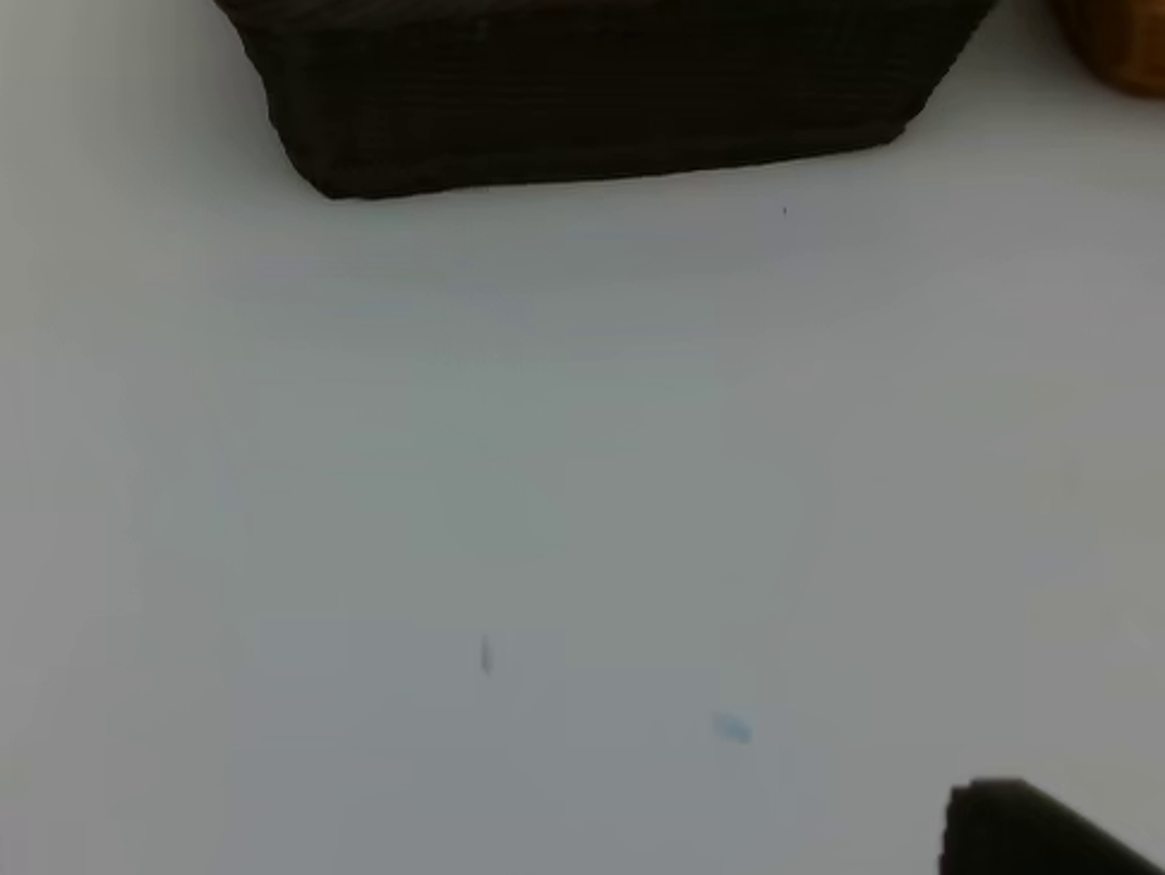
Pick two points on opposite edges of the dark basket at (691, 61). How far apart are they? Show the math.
Physical size ≈ 24.4 cm
Edge pixels: (248, 47), (960, 47)
Apparent size = 960 − 248 = 712 px
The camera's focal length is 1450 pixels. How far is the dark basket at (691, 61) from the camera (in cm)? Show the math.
Depth = focal length × physical size ÷ apparent size = 1450 × 24.4 ÷ 712 = 49.7 cm
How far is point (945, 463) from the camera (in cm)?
46.2
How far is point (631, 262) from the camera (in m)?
0.513
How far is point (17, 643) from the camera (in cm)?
41.9
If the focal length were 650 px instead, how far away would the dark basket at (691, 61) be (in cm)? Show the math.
Depth = focal length × physical size ÷ apparent size = 650 × 24.4 ÷ 712 = 22.3 cm
